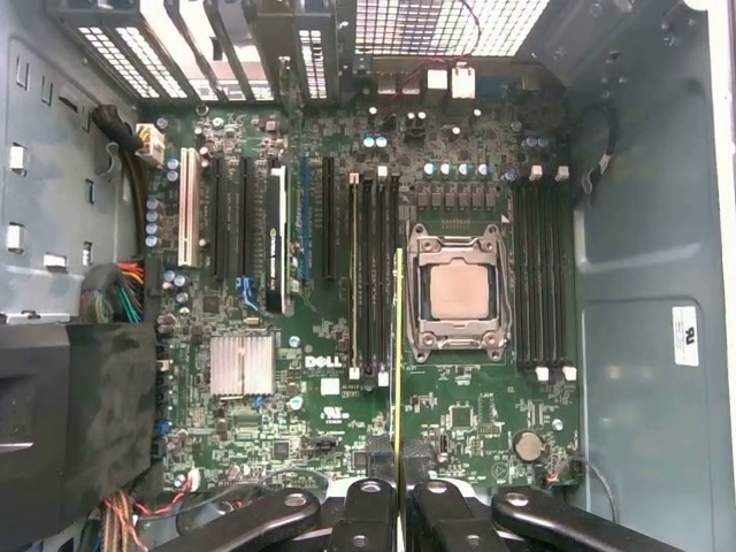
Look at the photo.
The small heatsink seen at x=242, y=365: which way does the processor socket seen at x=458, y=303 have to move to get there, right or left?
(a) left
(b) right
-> (a) left
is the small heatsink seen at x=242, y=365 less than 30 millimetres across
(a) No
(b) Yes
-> (a) No
